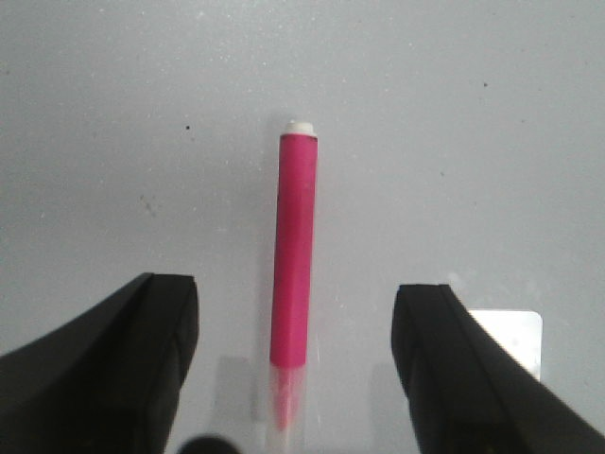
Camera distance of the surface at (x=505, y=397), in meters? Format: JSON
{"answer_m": 0.075}
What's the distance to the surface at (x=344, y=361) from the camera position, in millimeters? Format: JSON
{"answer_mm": 201}
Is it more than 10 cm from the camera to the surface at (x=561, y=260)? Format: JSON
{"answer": true}
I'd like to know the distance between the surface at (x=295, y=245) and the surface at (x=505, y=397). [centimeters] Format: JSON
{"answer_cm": 11.8}
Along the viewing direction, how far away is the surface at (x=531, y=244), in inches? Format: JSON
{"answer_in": 8.0}
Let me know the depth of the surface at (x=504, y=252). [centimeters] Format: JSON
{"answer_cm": 20.3}
